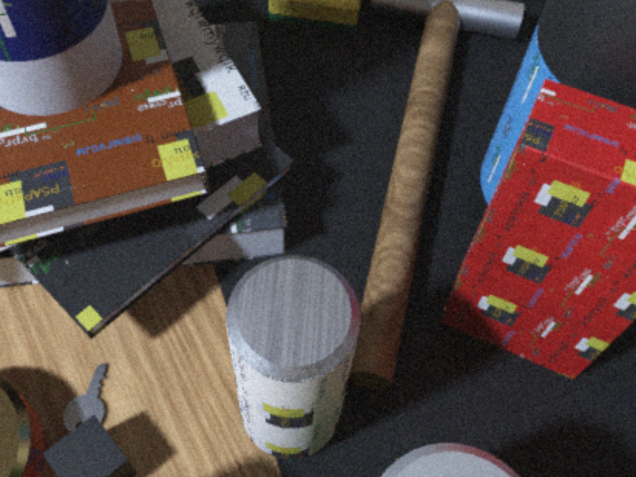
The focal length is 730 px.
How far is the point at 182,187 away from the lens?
14.42 inches

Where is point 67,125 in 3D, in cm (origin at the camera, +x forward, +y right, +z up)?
(36.7, -12.8, 5.8)

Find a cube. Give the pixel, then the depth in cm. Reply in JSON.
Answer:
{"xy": [88, 457], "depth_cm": 36.0}

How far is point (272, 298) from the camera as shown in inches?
11.37

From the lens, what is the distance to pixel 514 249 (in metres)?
0.339

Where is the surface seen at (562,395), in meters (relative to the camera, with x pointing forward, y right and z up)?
(0.414, 0.135, -0.087)

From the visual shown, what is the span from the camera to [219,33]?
1.614 feet

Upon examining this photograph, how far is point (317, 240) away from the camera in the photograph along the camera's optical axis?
0.456 metres

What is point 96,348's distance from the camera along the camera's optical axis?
417 millimetres

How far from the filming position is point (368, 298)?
1.363 feet

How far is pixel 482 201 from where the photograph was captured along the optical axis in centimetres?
43.4

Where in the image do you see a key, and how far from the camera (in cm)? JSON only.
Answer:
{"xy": [87, 402], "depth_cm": 39.9}
